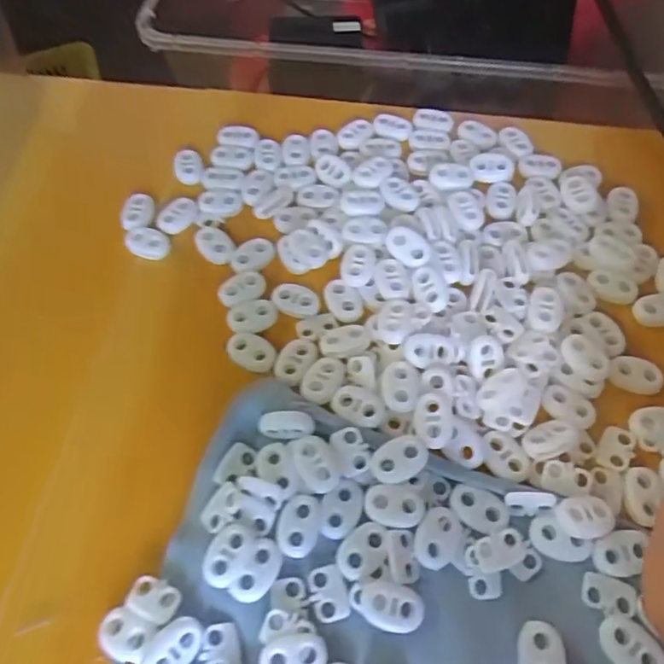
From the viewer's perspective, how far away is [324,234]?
0.905 feet

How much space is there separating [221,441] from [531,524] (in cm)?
12.3

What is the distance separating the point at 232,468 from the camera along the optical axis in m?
0.226

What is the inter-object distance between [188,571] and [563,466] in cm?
14.8

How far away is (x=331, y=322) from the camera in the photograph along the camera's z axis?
26.3cm

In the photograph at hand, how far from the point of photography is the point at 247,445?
23.0cm

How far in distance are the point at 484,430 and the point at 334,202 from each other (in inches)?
5.33

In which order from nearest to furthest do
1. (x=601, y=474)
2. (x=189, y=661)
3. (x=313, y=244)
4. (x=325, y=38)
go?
(x=189, y=661) < (x=601, y=474) < (x=313, y=244) < (x=325, y=38)

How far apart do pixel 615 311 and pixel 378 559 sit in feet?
0.512

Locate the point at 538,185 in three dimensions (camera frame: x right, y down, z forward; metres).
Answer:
(0.106, -0.075, 0.295)

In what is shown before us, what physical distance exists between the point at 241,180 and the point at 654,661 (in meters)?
0.267

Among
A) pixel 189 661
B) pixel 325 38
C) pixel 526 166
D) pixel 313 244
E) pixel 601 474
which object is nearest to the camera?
pixel 189 661

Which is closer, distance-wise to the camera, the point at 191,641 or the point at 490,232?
the point at 191,641

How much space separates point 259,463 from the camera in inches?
8.91

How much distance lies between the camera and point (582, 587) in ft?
0.678

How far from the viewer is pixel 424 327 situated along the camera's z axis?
247mm

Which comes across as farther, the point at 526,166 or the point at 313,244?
the point at 526,166

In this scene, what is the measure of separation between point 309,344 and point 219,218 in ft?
0.289

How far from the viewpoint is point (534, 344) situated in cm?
24.5

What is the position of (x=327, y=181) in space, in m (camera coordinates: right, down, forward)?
(-0.002, -0.078, 0.300)

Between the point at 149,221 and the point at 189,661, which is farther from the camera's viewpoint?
the point at 149,221

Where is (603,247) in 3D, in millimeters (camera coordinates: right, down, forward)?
(125, -39, 265)

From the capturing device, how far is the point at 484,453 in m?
0.225
